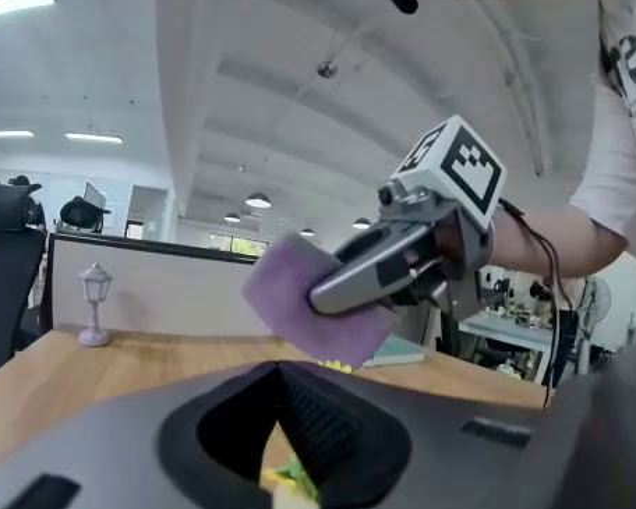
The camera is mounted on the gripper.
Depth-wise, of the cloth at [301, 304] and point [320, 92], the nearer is the cloth at [301, 304].
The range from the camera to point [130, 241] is 433 millimeters.
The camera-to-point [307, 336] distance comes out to 155 millimeters.
